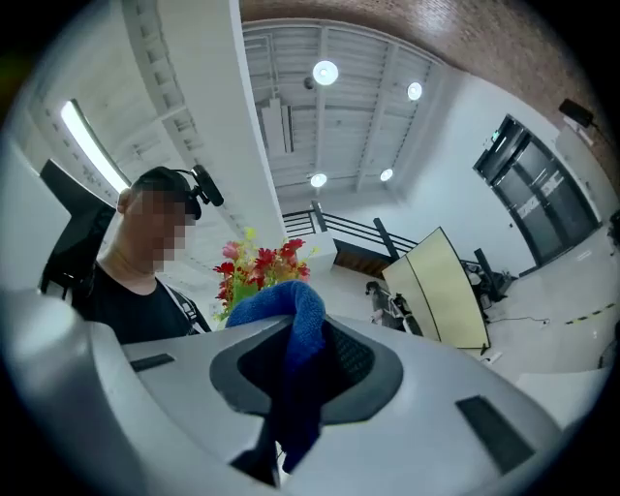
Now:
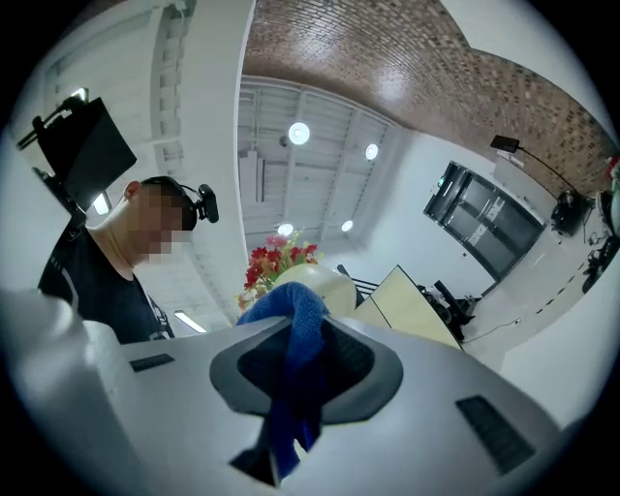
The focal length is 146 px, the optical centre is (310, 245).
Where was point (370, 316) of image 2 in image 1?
[403, 276]
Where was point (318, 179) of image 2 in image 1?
[352, 123]
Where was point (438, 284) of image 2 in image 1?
[478, 252]
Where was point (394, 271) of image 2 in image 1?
[435, 233]
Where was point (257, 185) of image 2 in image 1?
[284, 135]
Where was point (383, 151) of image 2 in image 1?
[428, 91]
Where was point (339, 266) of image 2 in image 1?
[376, 220]
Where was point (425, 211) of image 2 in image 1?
[475, 167]
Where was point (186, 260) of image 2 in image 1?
[220, 222]
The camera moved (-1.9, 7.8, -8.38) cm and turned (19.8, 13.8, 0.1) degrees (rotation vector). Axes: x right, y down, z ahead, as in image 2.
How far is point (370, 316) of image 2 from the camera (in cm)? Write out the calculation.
Match in image 1: (403, 276)
Lens distortion: too large to triangulate
Estimated depth ≈ 261.5 cm
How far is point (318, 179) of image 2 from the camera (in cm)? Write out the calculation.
Match in image 1: (352, 123)
Lens distortion: too large to triangulate
Estimated depth ≈ 523.7 cm
